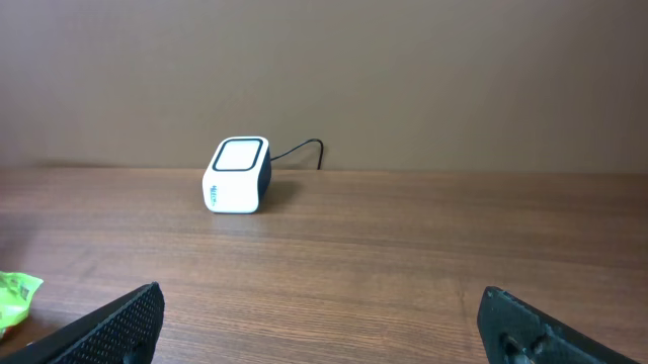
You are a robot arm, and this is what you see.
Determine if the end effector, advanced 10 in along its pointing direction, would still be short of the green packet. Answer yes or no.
No
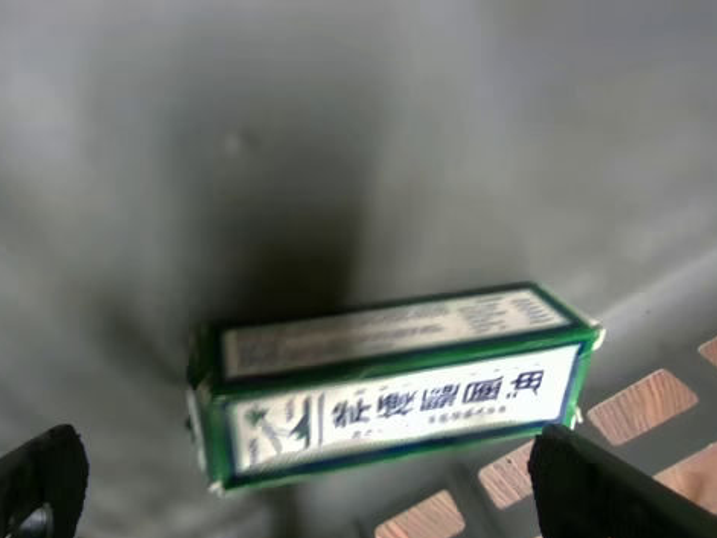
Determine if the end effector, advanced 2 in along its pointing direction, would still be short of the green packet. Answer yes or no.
No
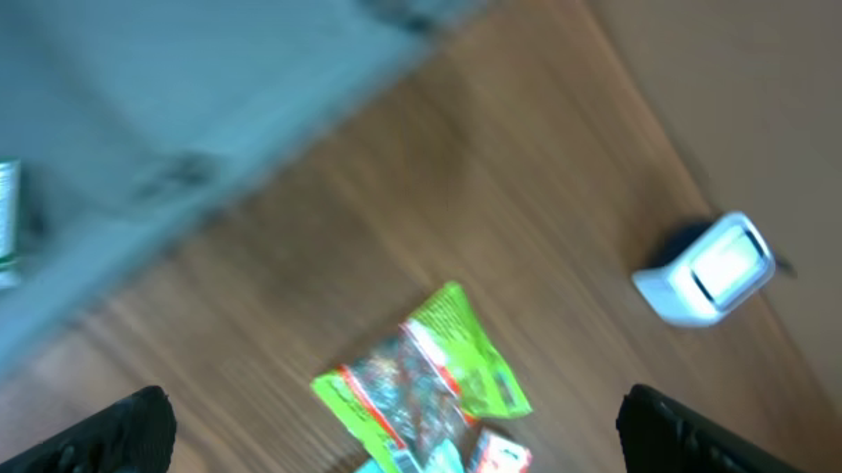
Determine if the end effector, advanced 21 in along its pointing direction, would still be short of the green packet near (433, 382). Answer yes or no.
No
